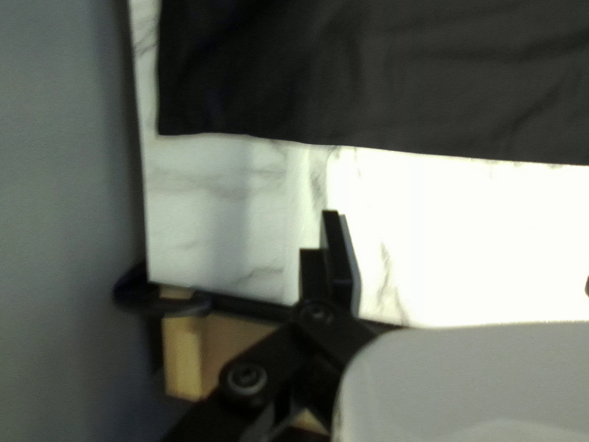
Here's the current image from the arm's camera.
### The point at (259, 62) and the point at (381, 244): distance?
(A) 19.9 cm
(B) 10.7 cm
A

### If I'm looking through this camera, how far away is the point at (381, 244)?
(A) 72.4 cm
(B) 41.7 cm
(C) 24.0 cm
B

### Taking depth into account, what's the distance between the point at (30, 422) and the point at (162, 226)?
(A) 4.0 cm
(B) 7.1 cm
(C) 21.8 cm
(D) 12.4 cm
C

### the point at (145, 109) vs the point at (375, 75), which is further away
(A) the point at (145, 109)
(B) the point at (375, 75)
A

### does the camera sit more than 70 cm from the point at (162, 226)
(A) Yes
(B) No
B

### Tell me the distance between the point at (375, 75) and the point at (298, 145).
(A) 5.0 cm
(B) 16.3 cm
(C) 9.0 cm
C

